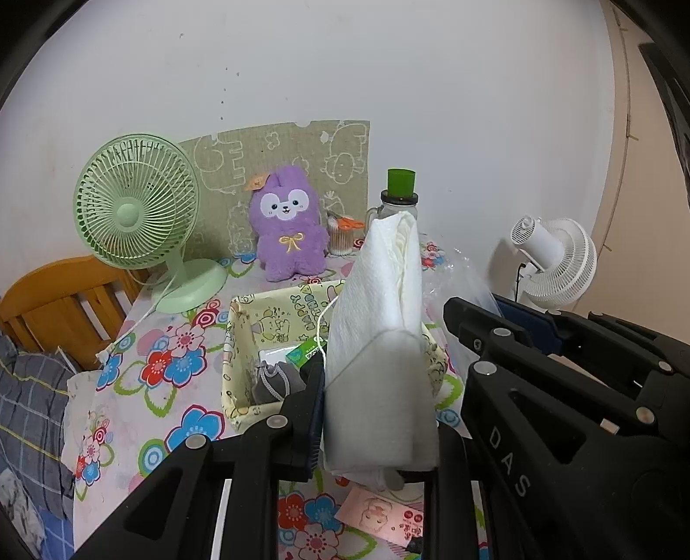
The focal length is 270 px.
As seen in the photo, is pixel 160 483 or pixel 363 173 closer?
pixel 160 483

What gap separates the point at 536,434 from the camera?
0.129 feet

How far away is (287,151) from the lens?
0.502m

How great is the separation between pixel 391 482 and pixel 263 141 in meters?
0.569

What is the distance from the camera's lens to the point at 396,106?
49.3 centimetres

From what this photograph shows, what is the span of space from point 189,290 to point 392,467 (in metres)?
0.495

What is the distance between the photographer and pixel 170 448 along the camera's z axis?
217mm

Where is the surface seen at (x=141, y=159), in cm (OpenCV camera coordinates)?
(-26.9, -16.8, 25.3)

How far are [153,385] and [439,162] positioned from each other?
0.730 meters

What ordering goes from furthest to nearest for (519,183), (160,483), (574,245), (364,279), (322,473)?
(519,183)
(574,245)
(322,473)
(364,279)
(160,483)

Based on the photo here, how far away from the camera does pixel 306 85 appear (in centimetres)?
43.1

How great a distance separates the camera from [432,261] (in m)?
0.553

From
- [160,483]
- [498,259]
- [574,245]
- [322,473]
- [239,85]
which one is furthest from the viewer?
[498,259]

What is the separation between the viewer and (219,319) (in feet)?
1.343

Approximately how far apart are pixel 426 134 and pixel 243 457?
65.7cm

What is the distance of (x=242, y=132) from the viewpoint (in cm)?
45.4

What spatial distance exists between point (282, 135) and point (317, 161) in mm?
96

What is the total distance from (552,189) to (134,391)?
121.5 centimetres

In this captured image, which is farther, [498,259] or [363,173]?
[498,259]

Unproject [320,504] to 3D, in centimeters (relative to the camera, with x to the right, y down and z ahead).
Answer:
(-2.4, 20.9, 18.6)

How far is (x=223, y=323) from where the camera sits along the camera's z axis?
40.1 cm

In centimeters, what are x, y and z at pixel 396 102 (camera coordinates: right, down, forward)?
(11.0, -39.3, 48.6)

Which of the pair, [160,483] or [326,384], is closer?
[160,483]
